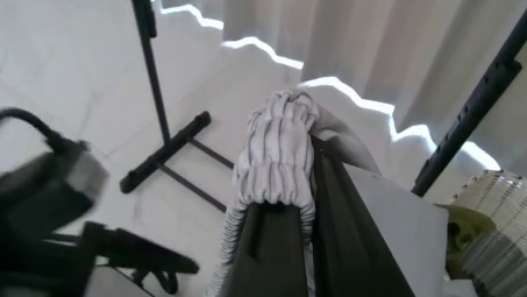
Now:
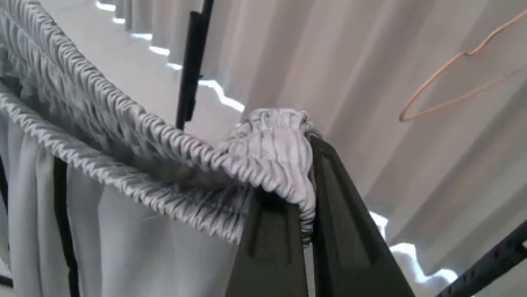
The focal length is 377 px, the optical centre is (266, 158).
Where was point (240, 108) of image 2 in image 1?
[220, 24]
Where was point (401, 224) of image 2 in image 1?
[408, 104]
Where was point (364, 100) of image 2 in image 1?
out of view
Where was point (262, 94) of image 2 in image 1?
[238, 1]
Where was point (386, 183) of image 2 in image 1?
[384, 64]
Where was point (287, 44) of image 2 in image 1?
out of view
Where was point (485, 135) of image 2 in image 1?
out of view
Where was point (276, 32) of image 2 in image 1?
out of view
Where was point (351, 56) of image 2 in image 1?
out of view
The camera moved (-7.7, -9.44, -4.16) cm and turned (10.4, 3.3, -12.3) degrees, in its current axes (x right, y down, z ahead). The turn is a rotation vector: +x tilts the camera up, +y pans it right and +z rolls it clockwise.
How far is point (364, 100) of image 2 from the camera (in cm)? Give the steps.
In image 1: out of view, so can't triangulate
Estimated depth ≈ 134.5 cm
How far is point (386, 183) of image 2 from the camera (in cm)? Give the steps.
In image 1: (384, 64)
Lens distortion: small
With the camera's turn undone = (384, 64) rotated by (-10.4, -3.3, 12.3) degrees = (368, 158)
Disparity in y = 158 - 183 = -25 px
Pixels from centre = 158 - 158 = 0 px
Depth = (focal length · move down - pixels from centre · move ahead) / disparity = (377 · (-9.44) - 0 · (-4.16)) / (-25) = (-3558.88 - 0) / (-25) = -3558.88 / (-25) = 142.4 cm
